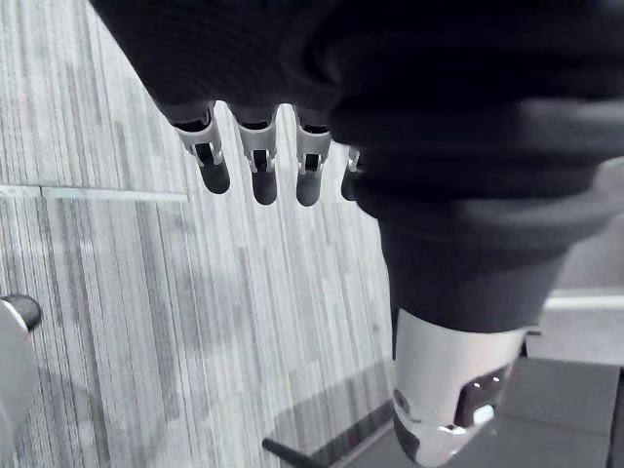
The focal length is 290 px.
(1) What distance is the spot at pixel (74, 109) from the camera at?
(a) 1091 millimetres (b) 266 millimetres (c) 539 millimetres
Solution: (c)
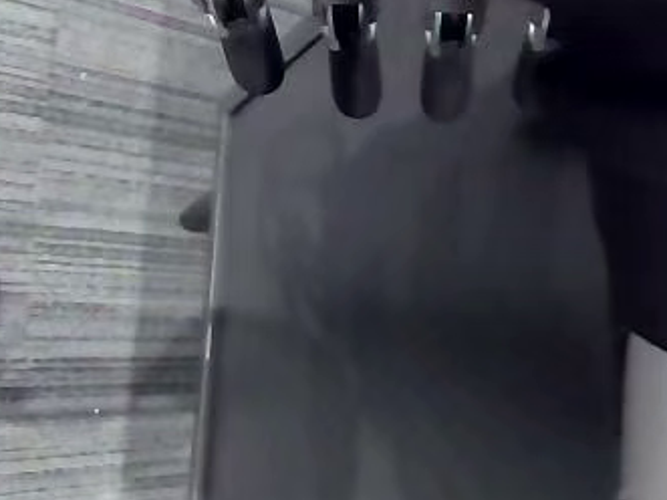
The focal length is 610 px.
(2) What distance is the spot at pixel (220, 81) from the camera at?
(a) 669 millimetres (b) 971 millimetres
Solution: (a)
